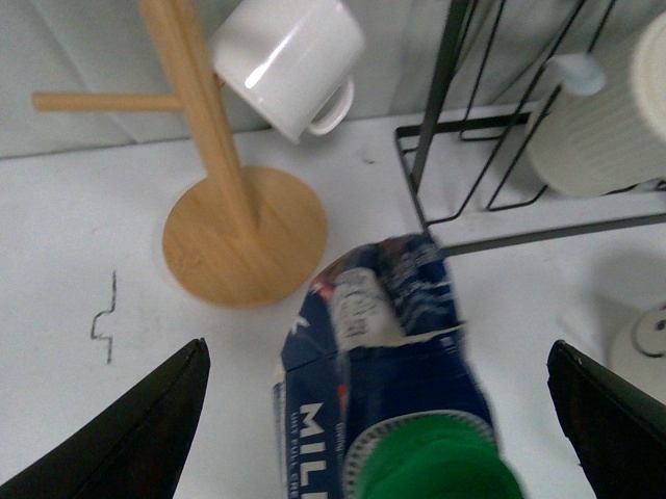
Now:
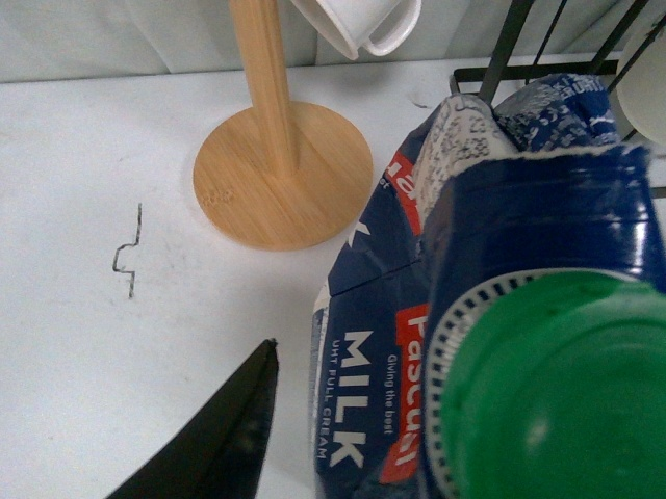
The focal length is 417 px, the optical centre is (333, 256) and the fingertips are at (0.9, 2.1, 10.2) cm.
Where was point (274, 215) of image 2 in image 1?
[238, 276]
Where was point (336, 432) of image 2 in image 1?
[304, 494]
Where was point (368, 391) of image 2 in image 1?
[325, 456]
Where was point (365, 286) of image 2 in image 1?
[311, 364]
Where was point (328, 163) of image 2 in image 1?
[285, 224]
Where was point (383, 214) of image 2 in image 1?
[316, 312]
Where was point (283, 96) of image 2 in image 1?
[236, 173]
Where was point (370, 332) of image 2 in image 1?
[321, 404]
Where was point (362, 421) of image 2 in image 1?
[323, 482]
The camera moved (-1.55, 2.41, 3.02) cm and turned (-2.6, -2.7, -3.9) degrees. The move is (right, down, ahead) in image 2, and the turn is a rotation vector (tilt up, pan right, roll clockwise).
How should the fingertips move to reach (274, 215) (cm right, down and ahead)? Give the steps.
In image 1: (238, 276)
Lens distortion: small
Corrected for the turn = (238, 276) rotated by (2.6, 2.7, 3.9) degrees = (258, 251)
Shift in y = 251 − 215 = 36 px
Pixels from centre = 251 − 256 = -5 px
Depth = (focal length × move down − pixels from centre × move ahead) / shift = (417 × 2.41 − (-5) × 3.02) / 36 = (1004.97 − (-15.1)) / 36 = 1020.07 / 36 = 28.3 cm
Right of the camera = (x − centre x) × depth / focal length = (274 − 333) × 28.3 / 417 = -4.0 cm
Down from the camera = (y − centre y) × depth / focal length = (215 − 256) × 28.3 / 417 = -2.8 cm
Offset = (right, down, depth) − fingertips = (-4.0, -2.8, 28.3) − (0.9, 2.1, 10.2) = (-4.9, -4.9, 18.1) cm
Between the fingers? no
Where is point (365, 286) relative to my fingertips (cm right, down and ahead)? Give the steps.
In image 1: (311, 364)
Lens distortion: small
Corrected for the turn = (311, 364) rotated by (2.6, 2.7, 3.9) degrees = (324, 343)
Shift in y = 343 − 286 = 57 px
Pixels from centre = 343 − 256 = 87 px
Depth = (focal length × move down − pixels from centre × move ahead) / shift = (417 × 2.41 − 87 × 3.02) / 57 = (1004.97 − 262.74) / 57 = 742.23 / 57 = 13.0 cm
Right of the camera = (x − centre x) × depth / focal length = (365 − 333) × 13.0 / 417 = 1.0 cm
Down from the camera = (y − centre y) × depth / focal length = (286 − 256) × 13.0 / 417 = 0.9 cm
Offset = (right, down, depth) − fingertips = (1.0, 0.9, 13.0) − (0.9, 2.1, 10.2) = (0.1, -1.2, 2.8) cm
Between the fingers? no
